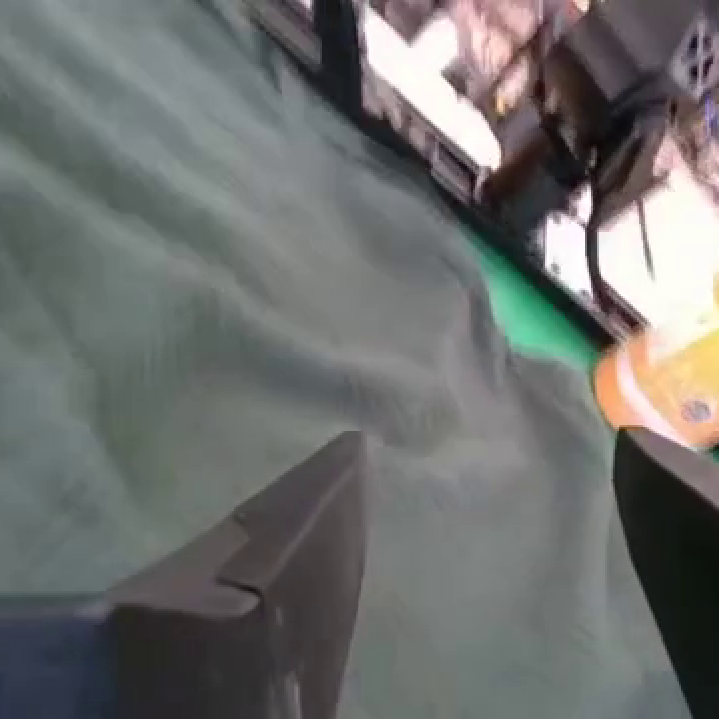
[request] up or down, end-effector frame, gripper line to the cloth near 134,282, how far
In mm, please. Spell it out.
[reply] Three millimetres up.
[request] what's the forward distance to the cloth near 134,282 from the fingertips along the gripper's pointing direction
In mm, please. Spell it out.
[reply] One hundred eighteen millimetres.
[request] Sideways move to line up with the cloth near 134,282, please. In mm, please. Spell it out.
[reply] One hundred nine millimetres to the left.
